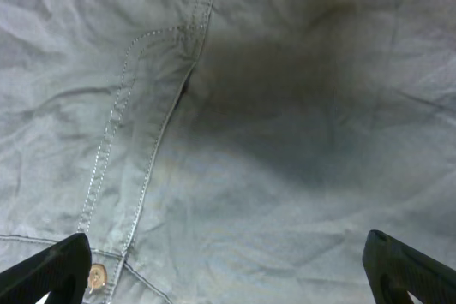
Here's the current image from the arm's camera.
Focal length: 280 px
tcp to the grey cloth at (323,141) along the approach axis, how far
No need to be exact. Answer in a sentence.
Moving straight along its axis, the tool tip reaches the level of the grey cloth at (323,141) after 9 cm.
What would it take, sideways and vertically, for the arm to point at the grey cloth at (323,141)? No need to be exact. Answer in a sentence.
Lining up the fingers on the grey cloth at (323,141) means moving them 6 cm to the right and 1 cm up.
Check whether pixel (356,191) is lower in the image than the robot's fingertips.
No.
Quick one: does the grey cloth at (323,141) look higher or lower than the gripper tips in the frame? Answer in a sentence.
In the frame, the grey cloth at (323,141) appears higher than the gripper tips.
